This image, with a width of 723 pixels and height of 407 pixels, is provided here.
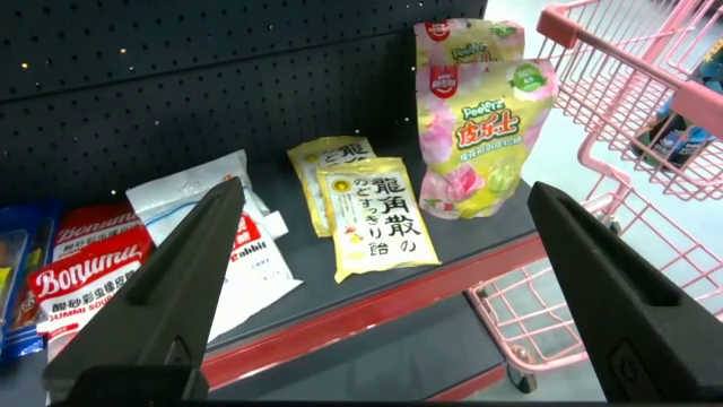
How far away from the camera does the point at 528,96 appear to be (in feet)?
1.426

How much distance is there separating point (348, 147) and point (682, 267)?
4.002 ft

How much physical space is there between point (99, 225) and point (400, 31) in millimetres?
495

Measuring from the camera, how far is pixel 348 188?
20.33 inches

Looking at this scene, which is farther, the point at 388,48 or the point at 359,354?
the point at 359,354

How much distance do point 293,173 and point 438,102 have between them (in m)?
0.254

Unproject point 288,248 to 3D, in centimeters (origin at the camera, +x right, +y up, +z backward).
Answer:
(-9.4, -4.8, -48.3)

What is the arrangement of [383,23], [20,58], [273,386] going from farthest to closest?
[273,386], [383,23], [20,58]

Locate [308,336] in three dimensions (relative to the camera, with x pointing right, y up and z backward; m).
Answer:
(-0.060, -0.144, -0.429)

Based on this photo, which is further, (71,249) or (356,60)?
(356,60)

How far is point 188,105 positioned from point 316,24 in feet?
0.671

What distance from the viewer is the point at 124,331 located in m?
0.074

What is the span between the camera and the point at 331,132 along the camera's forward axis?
2.017 feet

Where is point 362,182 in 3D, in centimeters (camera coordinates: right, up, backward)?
(0.2, 4.1, -52.6)

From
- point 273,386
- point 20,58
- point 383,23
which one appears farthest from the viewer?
point 273,386

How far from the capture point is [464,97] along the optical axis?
0.431m

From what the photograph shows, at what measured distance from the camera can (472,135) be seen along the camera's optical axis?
449 mm

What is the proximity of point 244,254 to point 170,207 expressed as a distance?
0.387ft

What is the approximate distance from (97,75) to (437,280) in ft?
1.571

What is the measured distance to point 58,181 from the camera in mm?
497

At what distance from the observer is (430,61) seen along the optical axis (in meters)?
0.532

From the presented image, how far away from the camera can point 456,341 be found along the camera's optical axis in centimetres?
80.9

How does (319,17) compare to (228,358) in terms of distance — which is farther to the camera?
(319,17)
